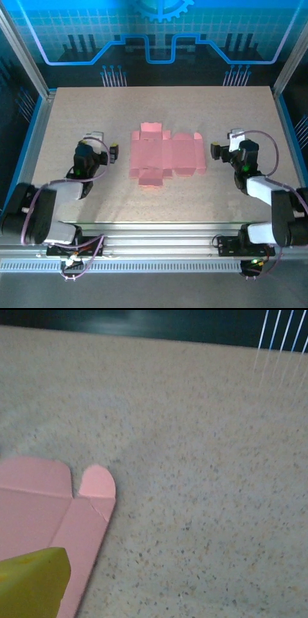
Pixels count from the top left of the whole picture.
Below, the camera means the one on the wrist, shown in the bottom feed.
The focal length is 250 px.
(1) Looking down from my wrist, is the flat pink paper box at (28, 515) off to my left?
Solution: Yes
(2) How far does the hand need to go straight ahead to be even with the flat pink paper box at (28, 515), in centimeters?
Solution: 10.7
